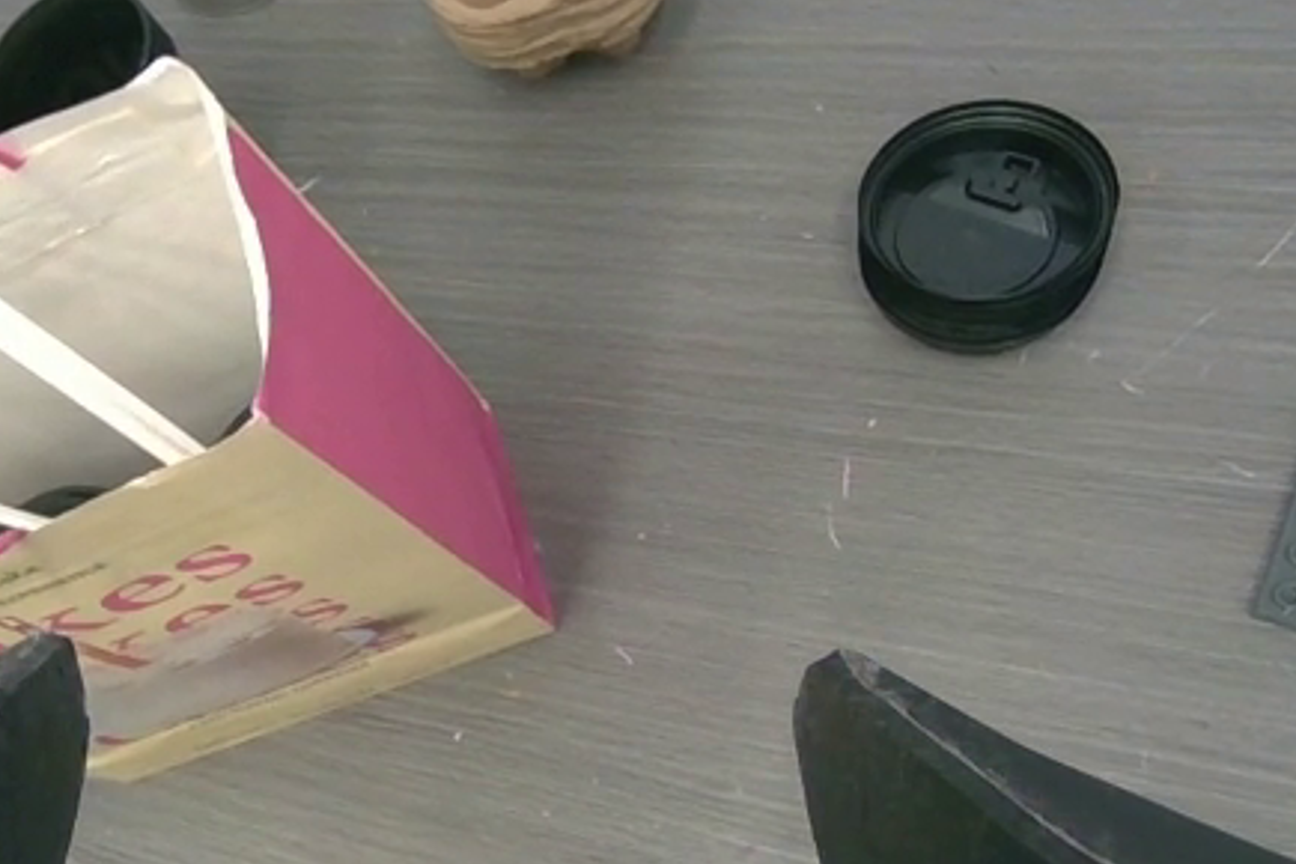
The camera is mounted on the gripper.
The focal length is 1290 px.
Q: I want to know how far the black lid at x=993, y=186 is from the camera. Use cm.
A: 49.6 cm
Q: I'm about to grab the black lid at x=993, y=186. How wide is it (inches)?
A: 3.5 in
